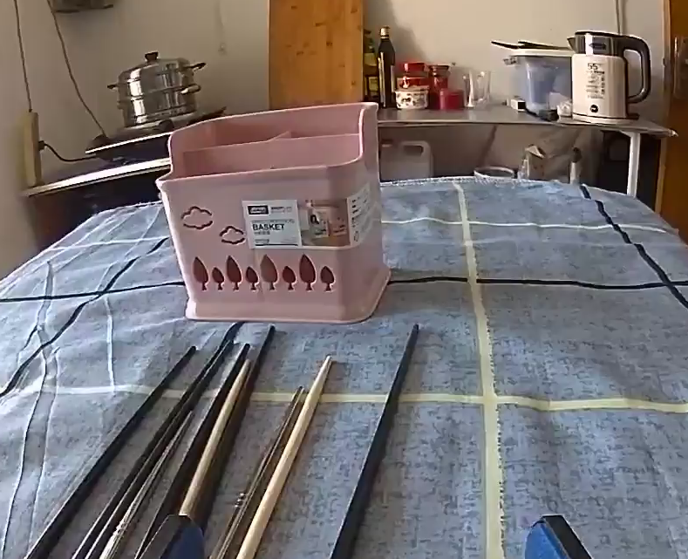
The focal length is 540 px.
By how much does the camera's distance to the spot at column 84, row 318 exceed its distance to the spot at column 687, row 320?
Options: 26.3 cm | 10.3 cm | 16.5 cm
10.3 cm
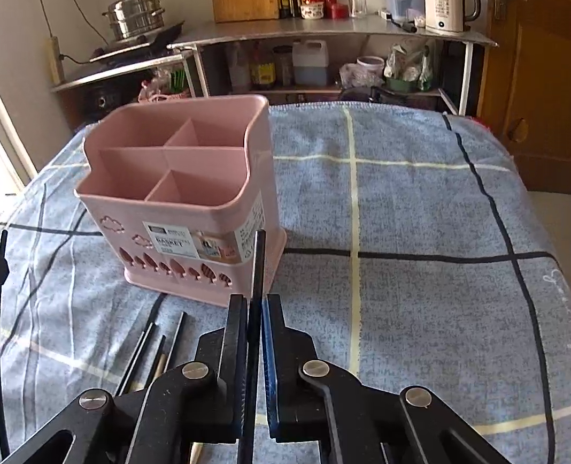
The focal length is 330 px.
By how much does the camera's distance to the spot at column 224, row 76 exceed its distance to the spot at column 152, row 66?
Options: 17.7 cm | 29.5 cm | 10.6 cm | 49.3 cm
29.5 cm
